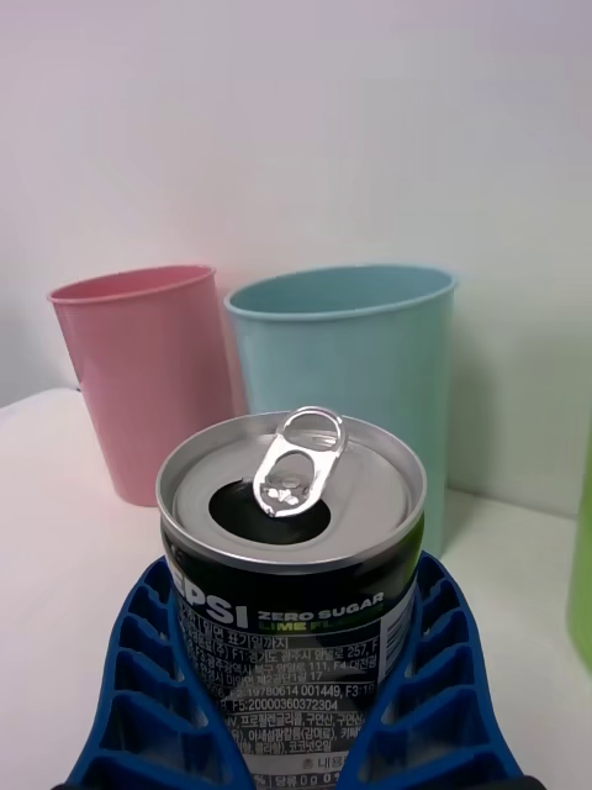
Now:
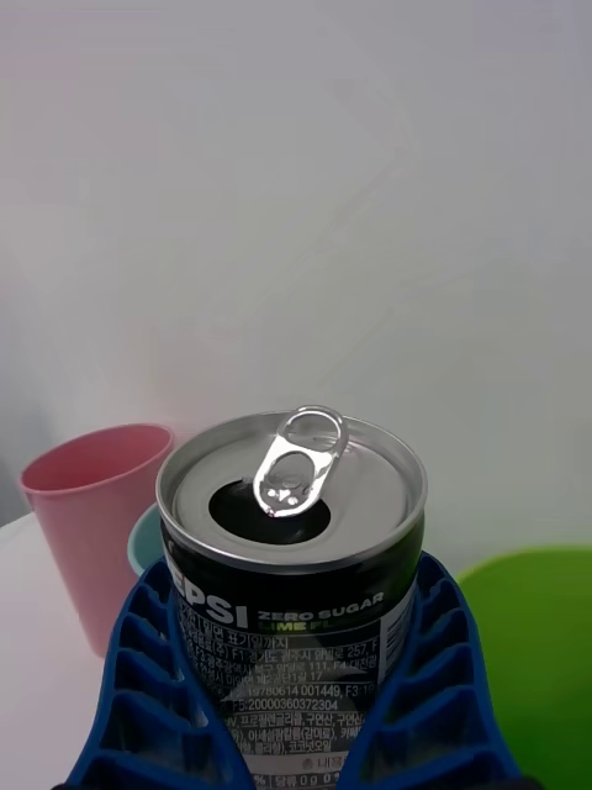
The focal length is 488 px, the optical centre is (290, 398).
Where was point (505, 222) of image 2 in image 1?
out of view
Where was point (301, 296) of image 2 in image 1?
[391, 66]
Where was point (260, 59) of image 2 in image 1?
out of view
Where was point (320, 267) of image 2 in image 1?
[421, 22]
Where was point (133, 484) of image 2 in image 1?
[182, 298]
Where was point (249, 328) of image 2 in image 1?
[317, 121]
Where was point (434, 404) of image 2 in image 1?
[540, 163]
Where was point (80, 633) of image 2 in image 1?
[100, 491]
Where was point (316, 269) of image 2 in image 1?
[415, 27]
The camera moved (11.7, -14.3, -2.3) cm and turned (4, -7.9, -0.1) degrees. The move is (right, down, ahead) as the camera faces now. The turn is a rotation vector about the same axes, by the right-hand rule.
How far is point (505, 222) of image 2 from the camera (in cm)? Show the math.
Same point in image 1: out of view, so can't triangulate
Depth ≈ 26.6 cm
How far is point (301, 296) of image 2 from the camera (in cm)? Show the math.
Same point in image 1: (391, 66)
Lens distortion: too large to triangulate
Depth ≈ 38.6 cm
